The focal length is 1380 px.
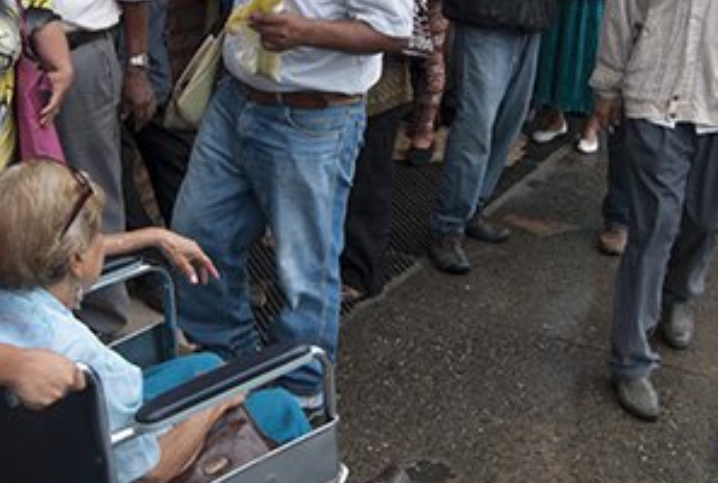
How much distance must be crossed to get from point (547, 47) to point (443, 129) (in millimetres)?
849

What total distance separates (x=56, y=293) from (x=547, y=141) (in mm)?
5293

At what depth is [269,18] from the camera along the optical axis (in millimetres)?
3627

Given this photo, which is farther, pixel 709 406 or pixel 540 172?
pixel 540 172

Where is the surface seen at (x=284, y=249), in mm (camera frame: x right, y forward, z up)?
(-214, 3928, -23)

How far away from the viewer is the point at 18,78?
3757 millimetres

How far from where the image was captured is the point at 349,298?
207 inches

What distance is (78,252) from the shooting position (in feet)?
8.39

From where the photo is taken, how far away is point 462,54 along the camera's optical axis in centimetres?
550

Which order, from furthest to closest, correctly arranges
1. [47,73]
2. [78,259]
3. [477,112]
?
[477,112], [47,73], [78,259]

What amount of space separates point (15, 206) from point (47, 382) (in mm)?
392

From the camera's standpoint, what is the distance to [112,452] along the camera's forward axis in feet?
8.24

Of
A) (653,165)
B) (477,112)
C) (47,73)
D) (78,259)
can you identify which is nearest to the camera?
(78,259)

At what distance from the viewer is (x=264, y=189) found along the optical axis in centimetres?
398

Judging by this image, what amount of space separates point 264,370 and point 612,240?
3591 millimetres

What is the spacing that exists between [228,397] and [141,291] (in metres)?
1.53

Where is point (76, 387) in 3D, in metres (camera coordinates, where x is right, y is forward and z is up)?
(-0.48, 2.34, -0.24)

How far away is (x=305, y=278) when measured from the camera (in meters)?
3.94

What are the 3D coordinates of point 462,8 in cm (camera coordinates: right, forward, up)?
(41, 538, 92)

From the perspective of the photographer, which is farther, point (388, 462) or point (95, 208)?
point (388, 462)

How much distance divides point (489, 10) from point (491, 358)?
53.6 inches

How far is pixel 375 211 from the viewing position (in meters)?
5.14

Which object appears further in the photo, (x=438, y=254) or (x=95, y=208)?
(x=438, y=254)
